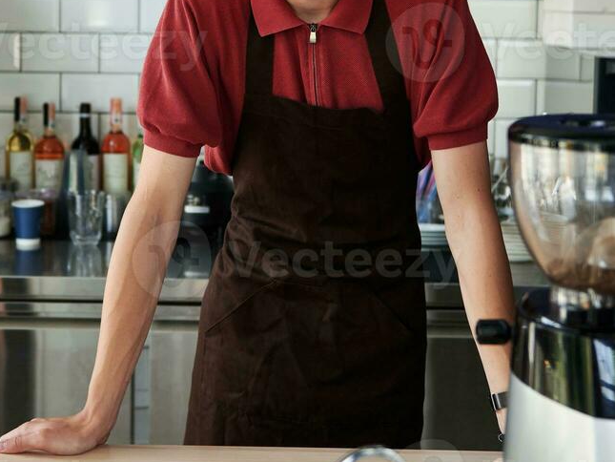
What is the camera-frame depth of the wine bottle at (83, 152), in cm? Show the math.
Edge pixels: (83, 102), (85, 189)
Physical span parallel to the image plane ≈ 26.5 cm
Apparent span = √((85 - 83)² + (189 - 102)²) = 87 px
Focal length ≈ 1140 px
Depth = focal length · physical span / apparent span = 1140 · 26.5 / 87 = 347.2 cm
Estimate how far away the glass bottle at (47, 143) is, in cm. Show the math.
Edge pixels: (49, 102), (49, 196)
Physical span parallel to the image plane ≈ 28.4 cm
Apparent span = 196 - 102 = 94 px
Depth = focal length · physical span / apparent span = 1140 · 28.4 / 94 = 344.4 cm
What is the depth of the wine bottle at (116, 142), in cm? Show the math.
Edge pixels: (114, 97), (117, 198)
Physical span parallel to the image plane ≈ 30.4 cm
Apparent span = √((117 - 114)² + (198 - 97)²) = 101 px
Depth = focal length · physical span / apparent span = 1140 · 30.4 / 101 = 343.1 cm
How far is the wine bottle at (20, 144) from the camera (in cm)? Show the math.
Edge pixels: (19, 96), (19, 192)
Physical span parallel to the image plane ≈ 29.3 cm
Apparent span = 192 - 96 = 96 px
Depth = focal length · physical span / apparent span = 1140 · 29.3 / 96 = 347.9 cm
